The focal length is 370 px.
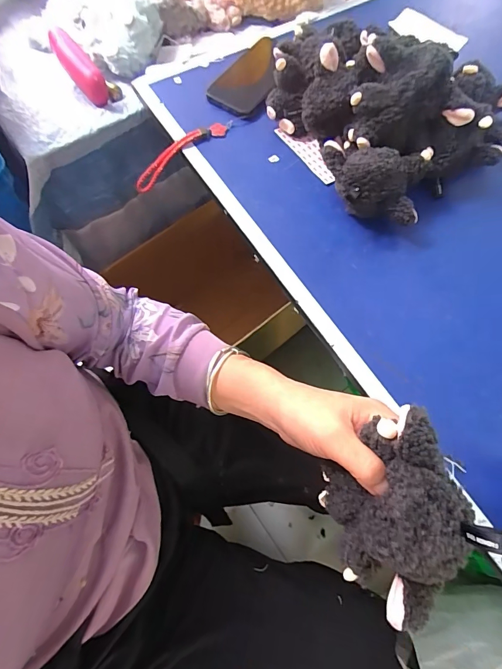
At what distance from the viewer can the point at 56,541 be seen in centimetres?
26.8

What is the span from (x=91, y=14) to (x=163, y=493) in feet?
2.262

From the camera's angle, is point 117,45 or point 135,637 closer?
point 135,637

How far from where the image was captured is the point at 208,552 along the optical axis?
0.481 meters

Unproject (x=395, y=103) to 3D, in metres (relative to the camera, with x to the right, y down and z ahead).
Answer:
(0.164, -0.264, 0.417)

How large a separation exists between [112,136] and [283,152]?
0.875 ft

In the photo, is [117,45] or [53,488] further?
[117,45]

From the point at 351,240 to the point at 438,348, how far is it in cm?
16.6

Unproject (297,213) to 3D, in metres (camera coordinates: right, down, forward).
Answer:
(0.060, -0.156, 0.473)

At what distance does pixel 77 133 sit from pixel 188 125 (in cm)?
16.2

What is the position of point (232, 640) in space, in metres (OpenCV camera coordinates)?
(-0.019, 0.316, 0.384)

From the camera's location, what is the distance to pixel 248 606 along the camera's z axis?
1.345 feet

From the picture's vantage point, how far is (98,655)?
0.378 m

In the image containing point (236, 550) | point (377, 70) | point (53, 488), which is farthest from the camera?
point (236, 550)

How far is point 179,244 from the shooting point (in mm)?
768

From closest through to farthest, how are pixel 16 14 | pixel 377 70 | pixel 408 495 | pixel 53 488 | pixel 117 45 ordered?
1. pixel 408 495
2. pixel 53 488
3. pixel 377 70
4. pixel 117 45
5. pixel 16 14

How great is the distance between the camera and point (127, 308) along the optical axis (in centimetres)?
38.9

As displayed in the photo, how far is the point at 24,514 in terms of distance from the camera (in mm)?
248

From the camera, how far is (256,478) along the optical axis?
0.461 m

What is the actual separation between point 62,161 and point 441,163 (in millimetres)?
526

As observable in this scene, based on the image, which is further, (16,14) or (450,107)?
(16,14)

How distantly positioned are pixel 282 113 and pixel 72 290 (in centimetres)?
37.2

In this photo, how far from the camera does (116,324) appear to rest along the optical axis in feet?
1.221
